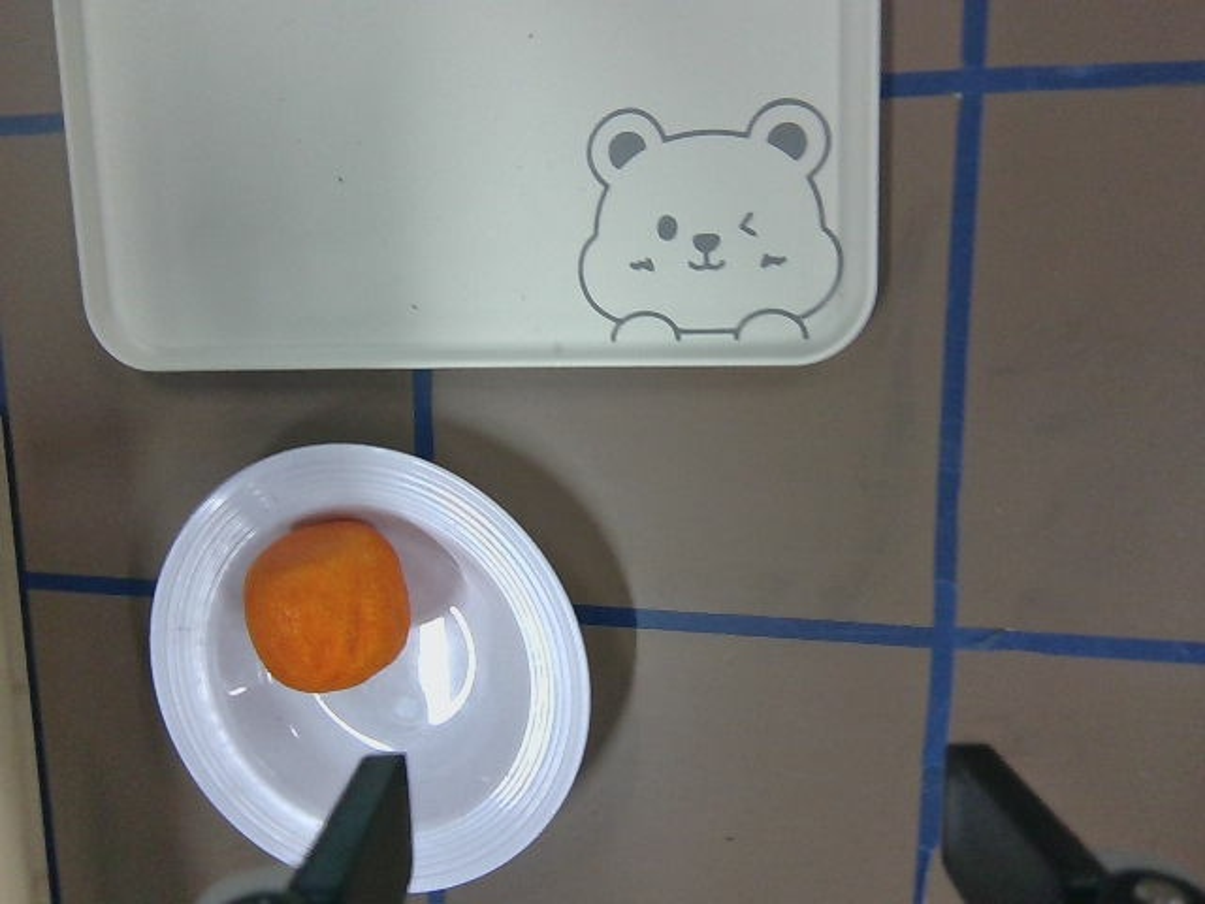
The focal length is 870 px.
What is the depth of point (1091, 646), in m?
0.383
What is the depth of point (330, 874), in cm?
11.0
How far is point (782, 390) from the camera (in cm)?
39.0
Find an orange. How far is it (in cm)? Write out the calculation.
Pixel: (324, 592)
Endpoints: (306, 524), (346, 686)
Apparent span = √((346 − 306)² + (686 − 524)²) = 167 px
Physical span ≈ 7.9 cm
Distance = focal length × physical span / apparent span = 870 × 7.9 / 167 = 41.2 cm
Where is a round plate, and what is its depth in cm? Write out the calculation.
Pixel: (482, 701)
Endpoints: (152, 616), (588, 711)
Apparent span = √((588 − 152)² + (711 − 616)²) = 446 px
Physical span ≈ 22.2 cm
Distance = focal length × physical span / apparent span = 870 × 22.2 / 446 = 43.3 cm
